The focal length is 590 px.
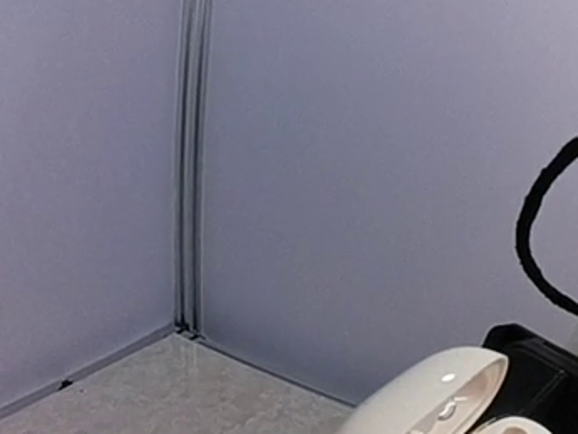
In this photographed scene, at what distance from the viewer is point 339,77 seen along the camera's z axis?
0.733 m

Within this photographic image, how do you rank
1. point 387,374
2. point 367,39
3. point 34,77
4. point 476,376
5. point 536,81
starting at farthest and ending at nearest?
point 387,374 → point 367,39 → point 34,77 → point 536,81 → point 476,376

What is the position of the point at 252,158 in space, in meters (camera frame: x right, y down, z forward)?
(-0.053, -0.082, 0.836)

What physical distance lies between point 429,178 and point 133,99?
1.348 feet

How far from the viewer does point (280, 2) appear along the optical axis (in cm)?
76.0

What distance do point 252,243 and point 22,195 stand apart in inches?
13.41

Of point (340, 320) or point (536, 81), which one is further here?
point (340, 320)

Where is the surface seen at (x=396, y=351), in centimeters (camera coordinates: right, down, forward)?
(14.0, 17.8, 76.4)

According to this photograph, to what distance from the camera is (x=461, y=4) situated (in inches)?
24.54

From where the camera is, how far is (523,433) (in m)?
0.118

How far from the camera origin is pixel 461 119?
2.143ft

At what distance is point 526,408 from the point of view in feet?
0.505

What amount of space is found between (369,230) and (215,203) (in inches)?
10.20

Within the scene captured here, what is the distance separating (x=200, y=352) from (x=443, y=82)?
0.504 m

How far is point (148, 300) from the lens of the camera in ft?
2.923

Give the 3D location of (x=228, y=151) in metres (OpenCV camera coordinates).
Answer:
(-0.088, -0.095, 0.859)

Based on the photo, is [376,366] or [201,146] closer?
[376,366]

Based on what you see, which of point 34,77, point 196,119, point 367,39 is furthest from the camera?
point 196,119

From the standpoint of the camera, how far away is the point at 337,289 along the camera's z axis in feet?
2.619

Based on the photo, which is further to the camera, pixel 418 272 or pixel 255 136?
pixel 255 136

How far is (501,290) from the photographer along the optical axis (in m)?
0.664

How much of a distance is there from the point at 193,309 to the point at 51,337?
0.882ft

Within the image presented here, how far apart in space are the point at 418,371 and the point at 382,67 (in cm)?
62.4
